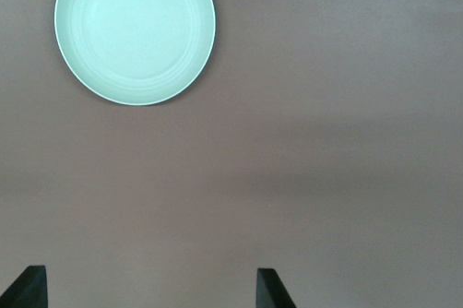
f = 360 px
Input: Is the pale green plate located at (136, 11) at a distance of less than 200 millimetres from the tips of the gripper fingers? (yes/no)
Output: no
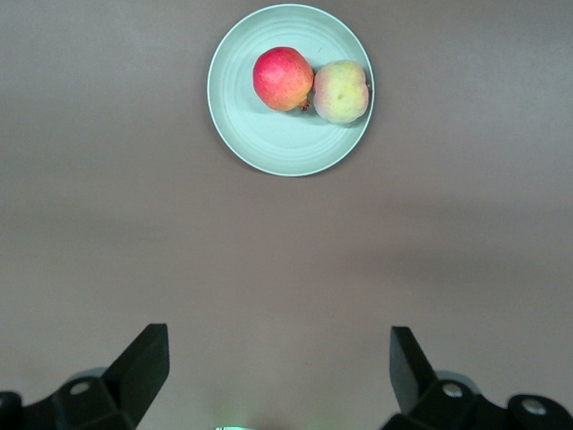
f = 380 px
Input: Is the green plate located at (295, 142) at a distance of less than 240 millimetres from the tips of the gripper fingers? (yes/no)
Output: no
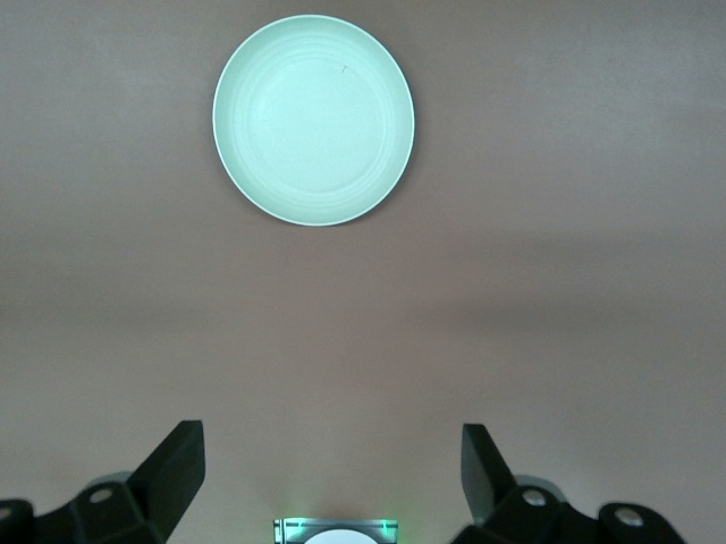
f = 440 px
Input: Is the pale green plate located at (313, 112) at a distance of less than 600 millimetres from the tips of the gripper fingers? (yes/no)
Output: yes
